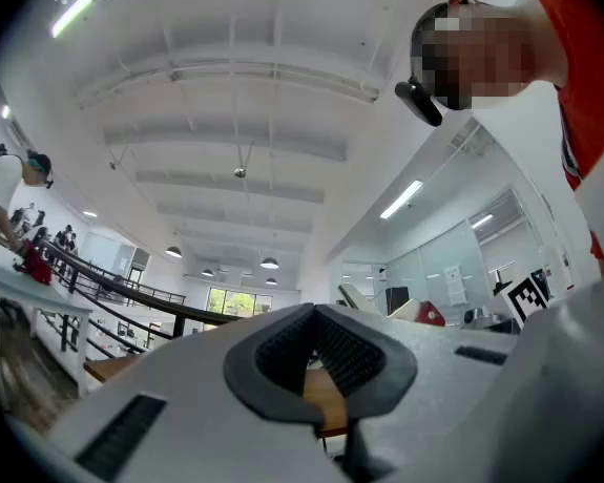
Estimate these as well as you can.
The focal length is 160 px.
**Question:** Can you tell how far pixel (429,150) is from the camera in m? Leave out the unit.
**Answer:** 1.00

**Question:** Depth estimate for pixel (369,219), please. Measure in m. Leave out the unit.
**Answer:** 2.12

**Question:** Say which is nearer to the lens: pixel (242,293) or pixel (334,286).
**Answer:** pixel (334,286)

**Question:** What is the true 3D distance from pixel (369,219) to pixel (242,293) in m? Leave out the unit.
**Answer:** 6.84

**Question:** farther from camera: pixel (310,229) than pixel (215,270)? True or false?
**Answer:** False.

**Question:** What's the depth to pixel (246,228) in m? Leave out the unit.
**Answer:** 5.35

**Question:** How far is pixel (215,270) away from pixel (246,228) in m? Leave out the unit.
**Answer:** 3.63

